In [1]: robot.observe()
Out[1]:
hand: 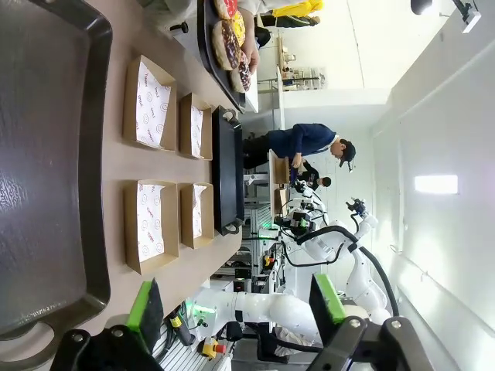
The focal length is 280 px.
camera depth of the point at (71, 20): 26.6 cm
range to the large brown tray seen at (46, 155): 25.9 cm
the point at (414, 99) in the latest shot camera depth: 308.3 cm
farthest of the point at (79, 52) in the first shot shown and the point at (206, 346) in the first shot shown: the point at (206, 346) in the first shot shown
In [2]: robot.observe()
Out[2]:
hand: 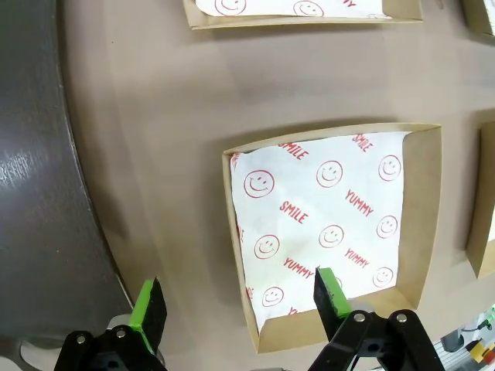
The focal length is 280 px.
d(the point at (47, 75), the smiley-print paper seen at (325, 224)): 20.7 cm
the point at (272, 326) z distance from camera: 19.4 cm
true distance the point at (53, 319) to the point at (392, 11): 34.9 cm
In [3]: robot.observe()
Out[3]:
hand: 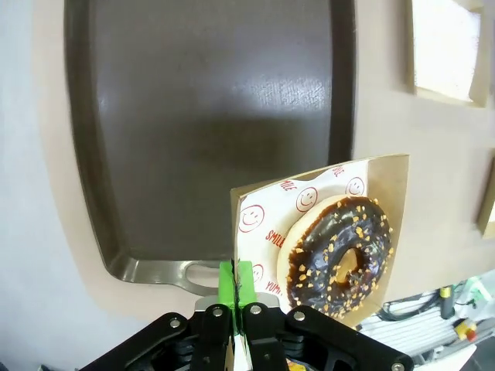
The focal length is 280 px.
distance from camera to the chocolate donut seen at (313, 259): 15.4 cm
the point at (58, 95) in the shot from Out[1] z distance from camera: 27.0 cm
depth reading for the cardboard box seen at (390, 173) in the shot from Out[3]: 17.4 cm
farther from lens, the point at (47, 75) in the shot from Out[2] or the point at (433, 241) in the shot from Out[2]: the point at (433, 241) in the shot from Out[2]
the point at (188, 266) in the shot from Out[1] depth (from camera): 64.2 cm
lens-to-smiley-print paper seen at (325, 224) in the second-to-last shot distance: 18.4 cm
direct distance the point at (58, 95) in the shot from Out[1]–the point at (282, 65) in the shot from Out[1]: 451.5 cm
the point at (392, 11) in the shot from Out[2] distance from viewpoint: 13.5 cm
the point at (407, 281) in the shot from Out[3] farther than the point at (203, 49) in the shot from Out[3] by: 14.0 cm
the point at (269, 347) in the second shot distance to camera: 17.8 cm
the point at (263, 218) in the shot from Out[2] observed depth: 17.3 cm
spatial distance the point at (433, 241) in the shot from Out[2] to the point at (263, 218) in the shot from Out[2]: 12.2 cm
